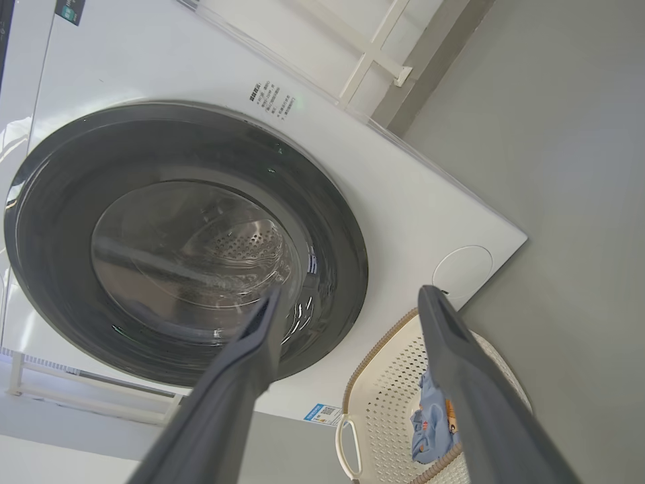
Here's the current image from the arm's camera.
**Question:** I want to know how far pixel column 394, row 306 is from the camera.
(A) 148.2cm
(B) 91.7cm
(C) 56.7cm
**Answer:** C

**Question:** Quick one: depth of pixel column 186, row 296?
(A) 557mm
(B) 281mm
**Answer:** A

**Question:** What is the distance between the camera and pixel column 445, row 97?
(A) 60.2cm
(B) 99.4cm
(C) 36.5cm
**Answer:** B

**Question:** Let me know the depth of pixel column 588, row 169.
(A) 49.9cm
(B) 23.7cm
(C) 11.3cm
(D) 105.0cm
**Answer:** A

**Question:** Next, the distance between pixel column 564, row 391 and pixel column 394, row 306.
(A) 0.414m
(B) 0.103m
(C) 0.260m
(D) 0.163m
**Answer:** C

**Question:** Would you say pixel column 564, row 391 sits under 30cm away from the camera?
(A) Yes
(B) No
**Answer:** B

